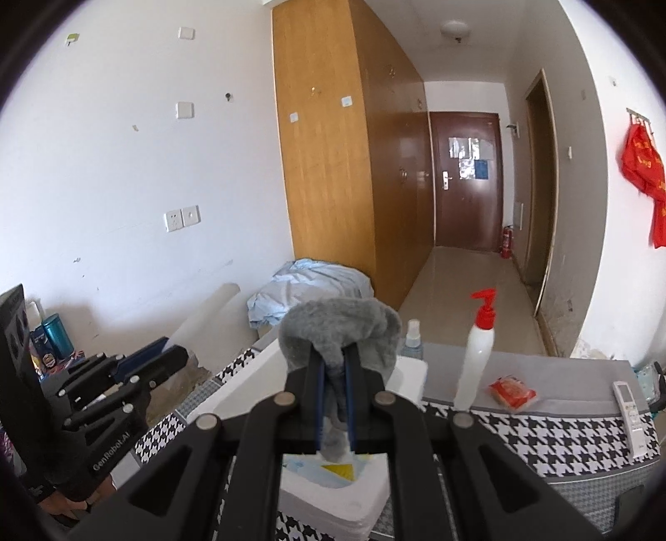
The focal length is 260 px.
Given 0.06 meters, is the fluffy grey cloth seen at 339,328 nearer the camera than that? no
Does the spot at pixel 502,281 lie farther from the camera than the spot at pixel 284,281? yes
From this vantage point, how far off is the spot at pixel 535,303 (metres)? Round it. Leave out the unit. 1.8
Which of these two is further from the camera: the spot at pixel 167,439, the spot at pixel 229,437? spot at pixel 167,439
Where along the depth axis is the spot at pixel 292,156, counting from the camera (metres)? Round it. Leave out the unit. 1.4
